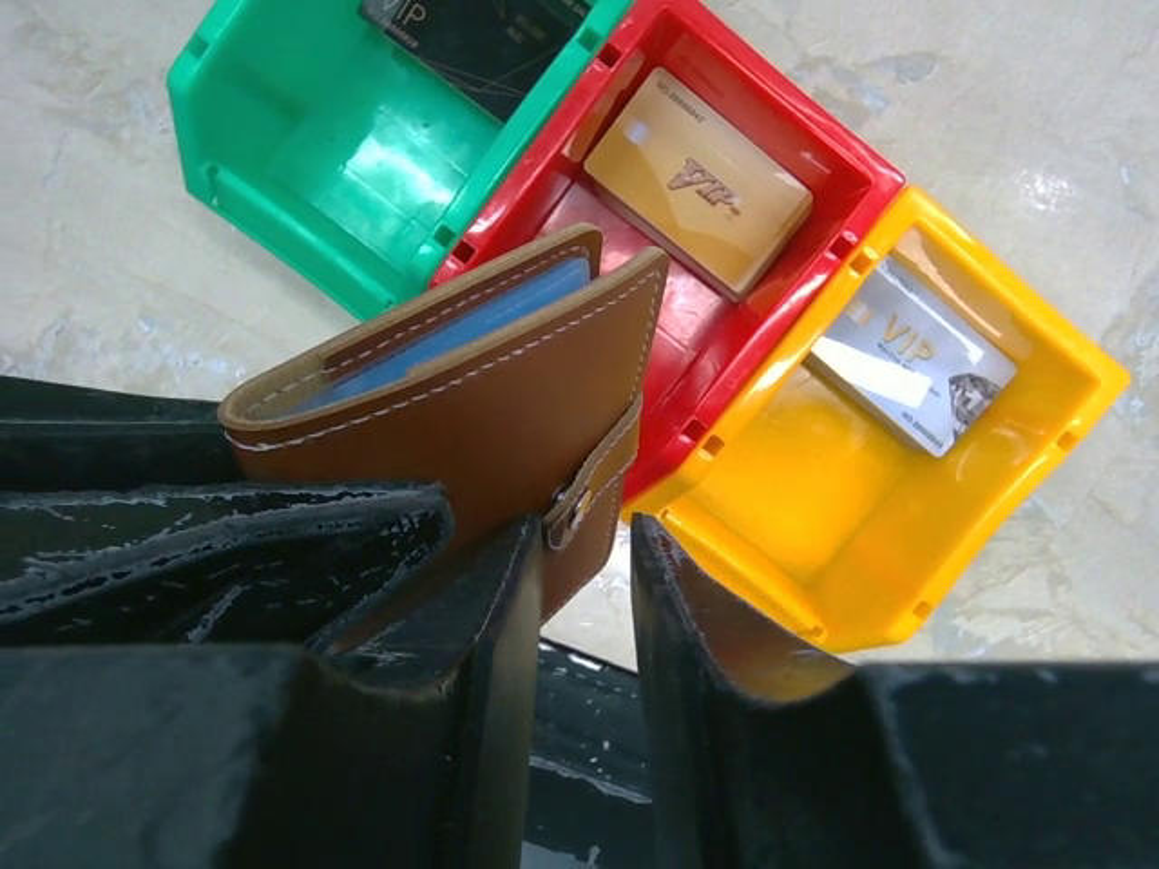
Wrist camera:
<question>Is the gold credit card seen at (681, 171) narrow enough to fit in the gripper, which opens to 0.04 m? Reply YES or NO.</question>
<answer>NO</answer>
<question>Which way does the gold credit card need to move relative to the camera to reach the card holder seen at (493, 388), farther or closer?</question>
<answer>closer</answer>
<question>With the gold credit card as reference, answer right or left: where is the card holder seen at (493, 388) in the image?</question>
<answer>left</answer>
<question>Judging by the photo, is the yellow bin seen at (830, 524) more to the left or more to the right than the card holder seen at (493, 388)?</question>
<answer>right</answer>
<question>Taking the card holder seen at (493, 388) as the reference, is the yellow bin seen at (830, 524) closer or farther from the camera's point of view?</question>
<answer>farther</answer>
<question>Which way in the image, up or down, should the robot move the gold credit card to put it at the yellow bin seen at (830, 524)?</question>
<answer>down</answer>
<question>When the card holder seen at (493, 388) is moved to the gold credit card, is the motion up or down in the image?</question>
<answer>up</answer>
